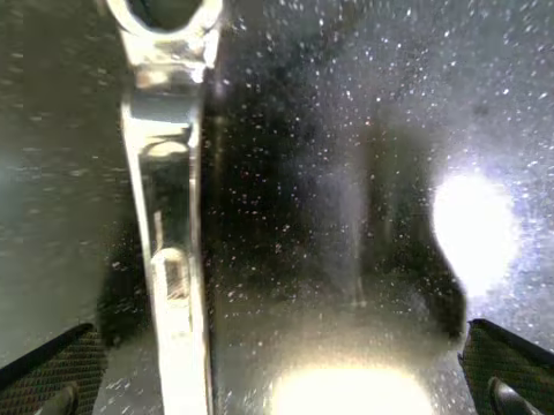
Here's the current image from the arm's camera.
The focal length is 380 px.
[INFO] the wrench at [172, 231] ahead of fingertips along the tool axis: 0.9 cm.
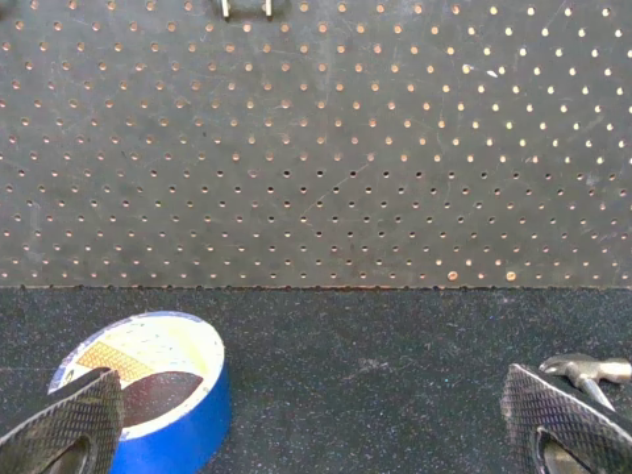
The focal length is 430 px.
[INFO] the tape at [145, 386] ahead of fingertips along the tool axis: 12.9 cm.
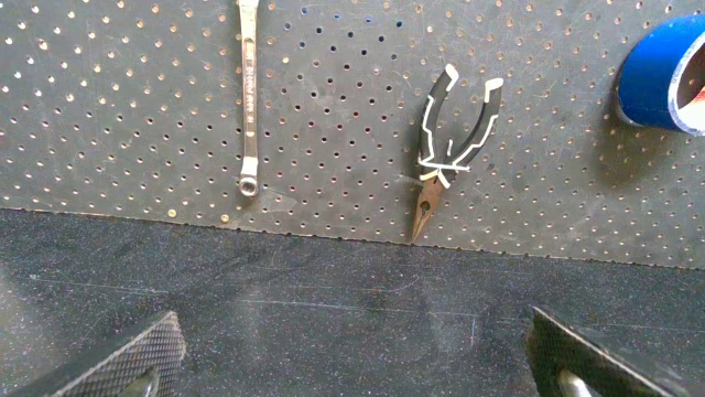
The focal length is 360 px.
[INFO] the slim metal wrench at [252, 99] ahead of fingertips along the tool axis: 23.9 cm.
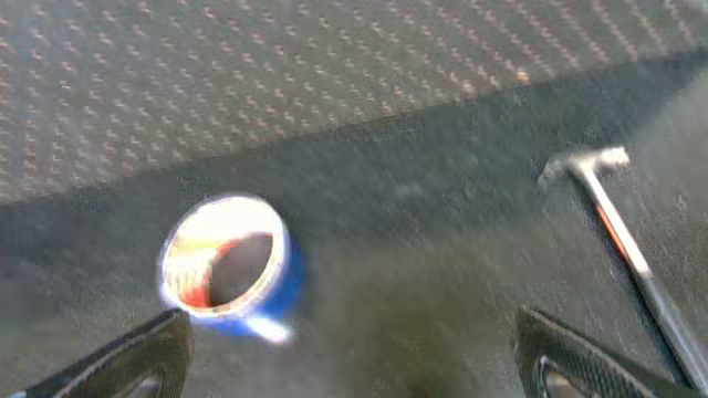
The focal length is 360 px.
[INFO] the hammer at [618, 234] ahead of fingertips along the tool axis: 14.0 cm.
